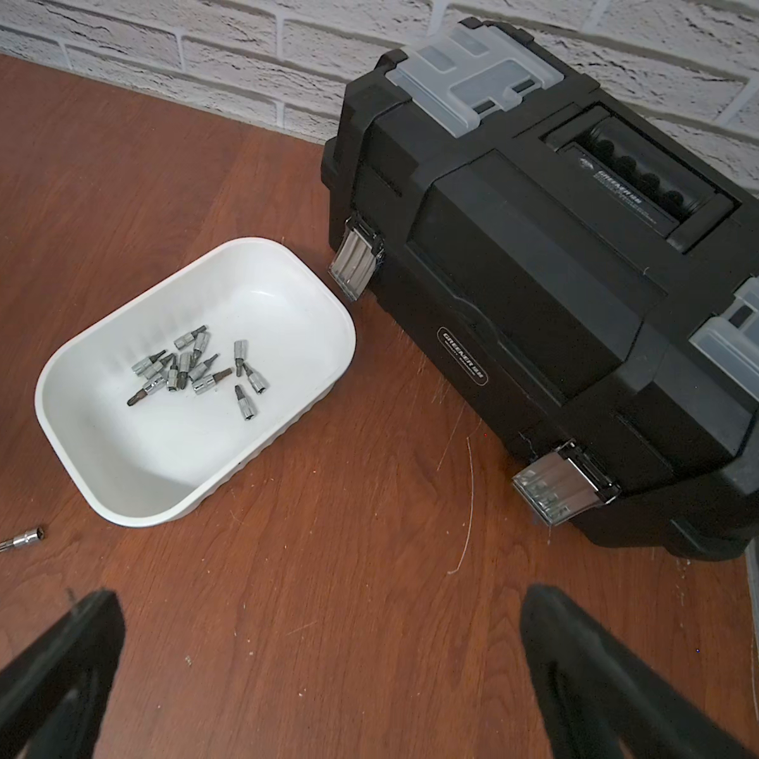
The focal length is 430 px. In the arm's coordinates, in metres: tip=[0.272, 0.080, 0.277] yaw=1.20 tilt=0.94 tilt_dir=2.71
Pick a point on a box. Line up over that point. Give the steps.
Box: at (162, 462)
Spot straight below the gripper: (299, 608)
Offset right in the image ~ -0.123 m
Offset up in the image ~ 0.106 m
Image right, in the arm's axes = (cos(yaw), sin(yaw)) = (cos(1.20), sin(1.20)) = (0.362, 0.932)
Image up, in the arm's axes = (-sin(yaw), cos(yaw)) = (-0.932, 0.362)
Move = offset right * image right + offset up * image up = -0.123 * (0.362, 0.932) + 0.106 * (-0.932, 0.362) = (-0.143, -0.076) m
Goal = tip + move = (0.272, 0.080) + (-0.143, -0.076) = (0.129, 0.004) m
Distance to move = sqrt((-0.143)**2 + (-0.076)**2) = 0.162 m
Lined up to begin with (within 0.02 m)? 0.162 >= 0.02, so no
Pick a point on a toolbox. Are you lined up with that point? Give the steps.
Toolbox: at (560, 296)
Spot straight below the gripper: (299, 608)
Offset right in the image ~ 0.154 m
Offset up in the image ~ 0.164 m
Image right, in the arm's axes = (cos(yaw), sin(yaw)) = (cos(1.20), sin(1.20)) = (0.362, 0.932)
Image up, in the arm's axes = (-sin(yaw), cos(yaw)) = (-0.932, 0.362)
Move = offset right * image right + offset up * image up = 0.154 * (0.362, 0.932) + 0.164 * (-0.932, 0.362) = (-0.097, 0.203) m
Goal = tip + move = (0.272, 0.080) + (-0.097, 0.203) = (0.175, 0.283) m
Distance to move = sqrt((-0.097)**2 + 0.203**2) = 0.225 m
Lined up (within 0.02 m)? 0.225 >= 0.02, so no
